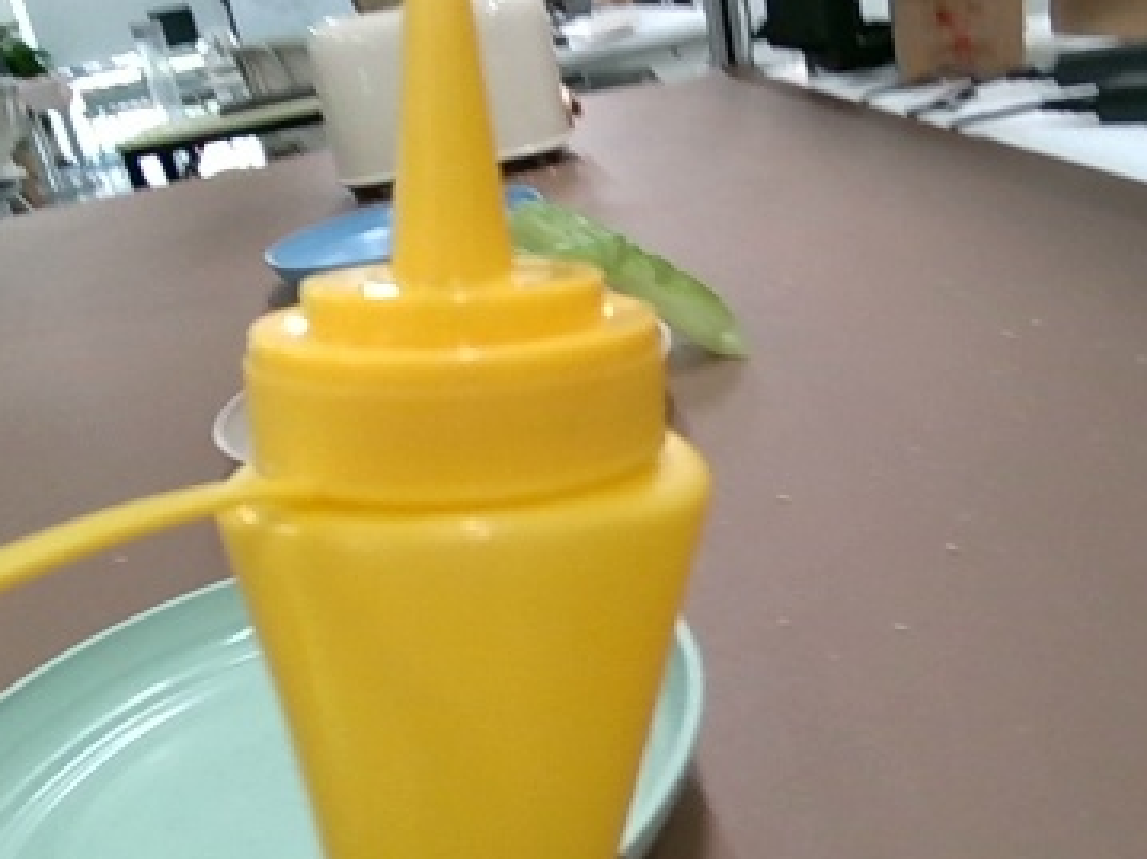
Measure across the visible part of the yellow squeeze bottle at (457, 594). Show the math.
Real span: about 3.8 cm
Endpoints: (229, 543), (668, 642)
Span in pixels = sqrt((668 - 229)^2 + (642 - 543)^2) = 450 px
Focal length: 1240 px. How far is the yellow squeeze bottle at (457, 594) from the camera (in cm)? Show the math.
Distance from the camera = focal length * real span / span in pixels = 1240 * 3.8 / 450 = 10.5 cm
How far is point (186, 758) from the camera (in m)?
0.326
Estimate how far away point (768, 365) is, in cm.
55.1
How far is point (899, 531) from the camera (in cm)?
38.6
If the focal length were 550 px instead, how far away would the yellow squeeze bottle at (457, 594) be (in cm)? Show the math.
Distance from the camera = focal length * real span / span in pixels = 550 * 3.8 / 450 = 4.6 cm
